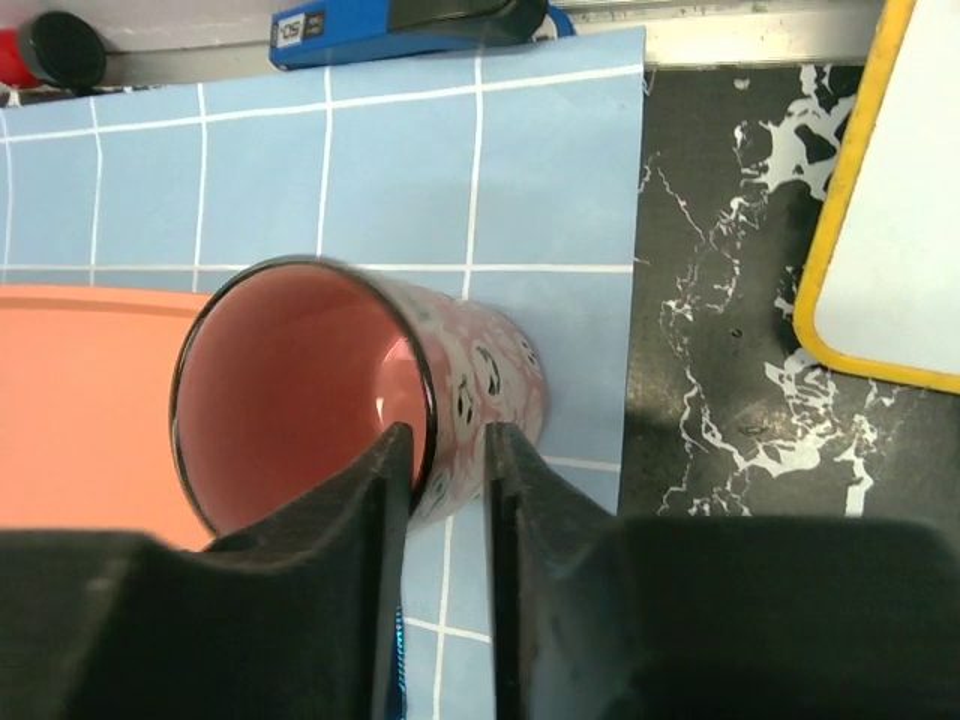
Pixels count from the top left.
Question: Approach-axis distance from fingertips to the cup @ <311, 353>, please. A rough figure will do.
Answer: Something like 5 centimeters.

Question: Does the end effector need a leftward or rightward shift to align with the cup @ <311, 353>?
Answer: From what I can see, left.

